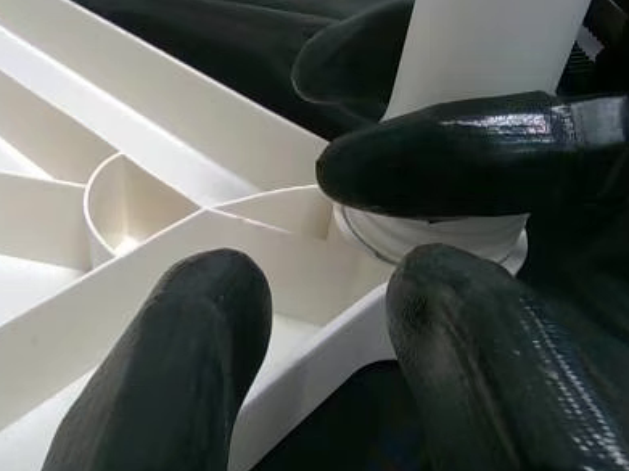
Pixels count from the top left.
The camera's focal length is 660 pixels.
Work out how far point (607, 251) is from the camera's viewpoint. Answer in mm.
217 mm.
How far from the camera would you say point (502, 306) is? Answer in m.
0.071 m.
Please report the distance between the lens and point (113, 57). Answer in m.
0.231 m.
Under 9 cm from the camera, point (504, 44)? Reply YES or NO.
NO.
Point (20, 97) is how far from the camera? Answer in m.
0.202 m.
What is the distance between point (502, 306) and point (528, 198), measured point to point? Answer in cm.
6.7 cm.
